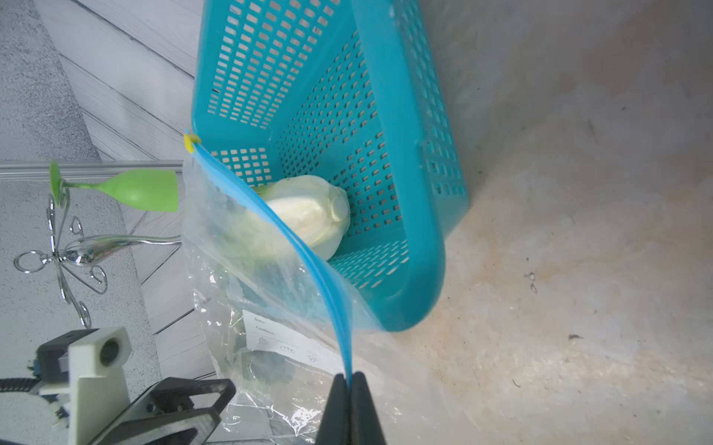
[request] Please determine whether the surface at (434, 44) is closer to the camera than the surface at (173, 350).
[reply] yes
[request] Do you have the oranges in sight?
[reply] no
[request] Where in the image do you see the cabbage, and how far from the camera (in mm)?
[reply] (309, 211), 226 mm
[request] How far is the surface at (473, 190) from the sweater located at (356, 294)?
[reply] I can't see the sweater here.
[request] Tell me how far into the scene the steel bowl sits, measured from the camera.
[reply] I don't see a steel bowl.
